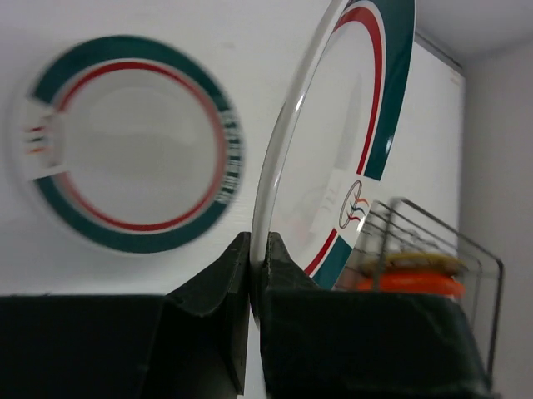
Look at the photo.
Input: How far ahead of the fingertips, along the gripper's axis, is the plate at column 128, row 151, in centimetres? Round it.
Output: Estimated 14 cm.
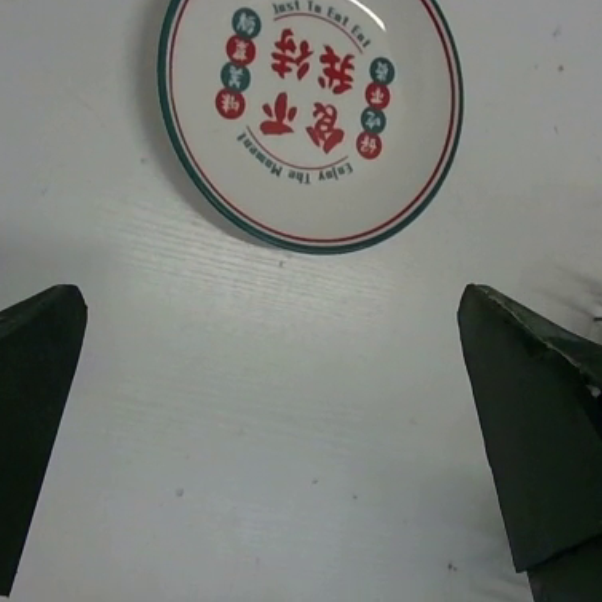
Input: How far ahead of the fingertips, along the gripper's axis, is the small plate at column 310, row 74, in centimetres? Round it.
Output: Estimated 23 cm.
